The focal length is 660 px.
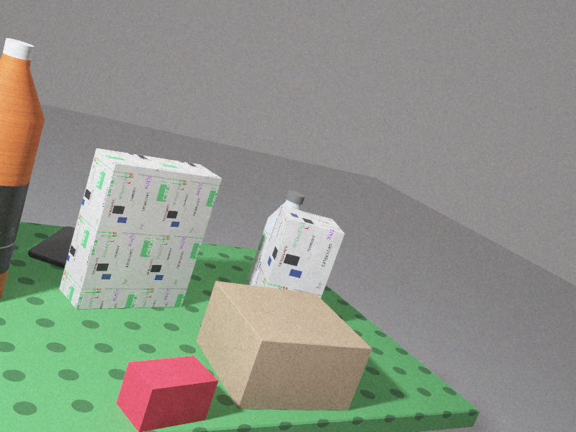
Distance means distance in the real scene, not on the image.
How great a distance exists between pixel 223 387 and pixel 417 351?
2.203 metres

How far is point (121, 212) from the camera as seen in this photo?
2.789ft

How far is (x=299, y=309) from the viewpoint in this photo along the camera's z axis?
0.870 m

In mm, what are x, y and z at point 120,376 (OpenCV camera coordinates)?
(-189, 181, 750)

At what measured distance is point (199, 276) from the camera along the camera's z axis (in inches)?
44.02

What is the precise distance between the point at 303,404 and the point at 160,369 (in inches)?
7.97

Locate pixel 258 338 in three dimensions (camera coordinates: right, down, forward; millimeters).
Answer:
(-33, 139, 751)

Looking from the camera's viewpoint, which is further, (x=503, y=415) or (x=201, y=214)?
(x=503, y=415)

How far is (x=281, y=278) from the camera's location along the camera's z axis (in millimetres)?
1016

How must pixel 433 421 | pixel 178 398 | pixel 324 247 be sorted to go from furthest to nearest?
pixel 324 247
pixel 433 421
pixel 178 398

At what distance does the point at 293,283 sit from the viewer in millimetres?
1023

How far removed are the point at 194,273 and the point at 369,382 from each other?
0.353 meters

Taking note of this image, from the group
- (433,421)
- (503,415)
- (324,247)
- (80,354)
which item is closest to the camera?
(80,354)

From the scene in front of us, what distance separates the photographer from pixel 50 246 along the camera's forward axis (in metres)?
1.011

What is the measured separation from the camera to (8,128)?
0.732 meters

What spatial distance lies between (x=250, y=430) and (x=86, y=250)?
0.315m

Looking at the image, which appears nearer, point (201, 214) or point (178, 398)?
point (178, 398)

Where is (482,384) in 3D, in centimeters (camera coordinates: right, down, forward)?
(80.9, 69.8, 276.1)

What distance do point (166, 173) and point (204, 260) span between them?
35.7cm

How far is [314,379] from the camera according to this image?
0.801 metres

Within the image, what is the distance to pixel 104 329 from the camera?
0.841m

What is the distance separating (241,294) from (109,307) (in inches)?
7.43
